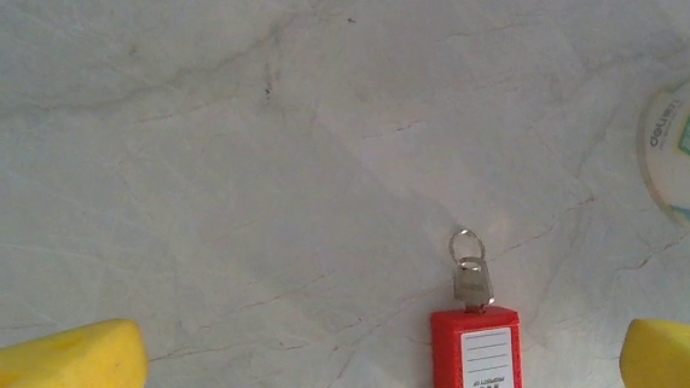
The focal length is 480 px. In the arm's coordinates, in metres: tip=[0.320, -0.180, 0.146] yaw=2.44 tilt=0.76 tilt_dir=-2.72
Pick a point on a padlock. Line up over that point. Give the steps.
Padlock: pixel (477, 362)
Going straight down, the gripper lands at: (271, 304)
Error right in the image ≈ 0.091 m
Error up in the image ≈ -0.028 m
Image right, in the arm's axes = (cos(yaw), sin(yaw)) = (cos(2.44), sin(2.44)) = (-0.764, 0.645)
Image up, in the arm's axes = (-sin(yaw), cos(yaw)) = (-0.645, -0.764)
Move = error right · image right + error up · image up = 0.091 · (-0.764, 0.645) + (-0.028) · (-0.645, -0.764) = (-0.051, 0.080) m
New position = tip + move = (0.320, -0.180) + (-0.051, 0.080) = (0.269, -0.100) m
Length of the move = √((-0.051)² + 0.080²) = 0.095 m
Lined up before moving (within 0.02 m)? 0.095 ≥ 0.02, so no
